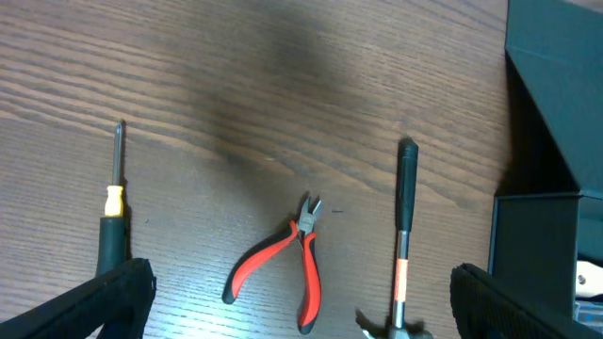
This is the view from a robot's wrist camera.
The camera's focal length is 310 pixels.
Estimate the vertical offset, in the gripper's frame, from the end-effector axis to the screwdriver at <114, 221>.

Move the gripper 6.1 centimetres down.

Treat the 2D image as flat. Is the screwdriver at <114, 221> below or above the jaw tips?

The screwdriver at <114, 221> appears above the jaw tips in the 2D image.

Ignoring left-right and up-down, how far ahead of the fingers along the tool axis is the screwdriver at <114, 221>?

About 11.4 centimetres.

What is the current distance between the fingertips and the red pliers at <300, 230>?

16.5 centimetres in a straight line.

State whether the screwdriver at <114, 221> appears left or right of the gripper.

For the screwdriver at <114, 221>, it's left.

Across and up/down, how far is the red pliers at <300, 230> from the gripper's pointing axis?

You'd move 0.3 centimetres left and 8.8 centimetres down.

